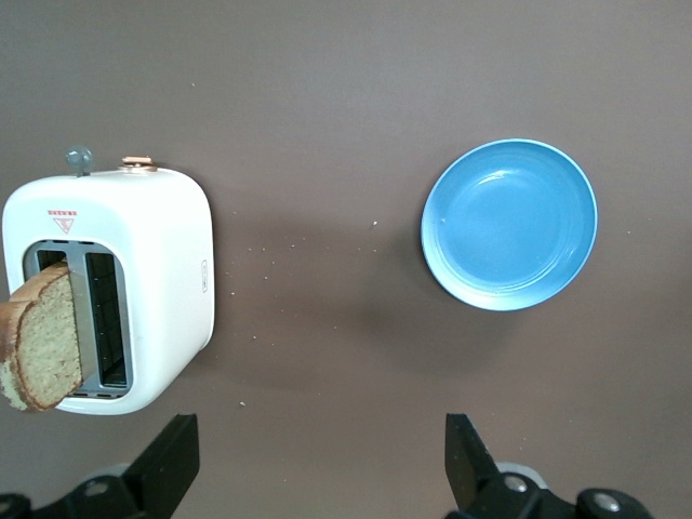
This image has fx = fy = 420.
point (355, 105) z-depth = 47 cm
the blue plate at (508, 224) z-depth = 49 cm
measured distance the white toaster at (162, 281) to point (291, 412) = 28 cm
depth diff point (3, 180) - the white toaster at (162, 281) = 12 cm
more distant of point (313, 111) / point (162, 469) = Point (313, 111)
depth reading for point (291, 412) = 57 cm
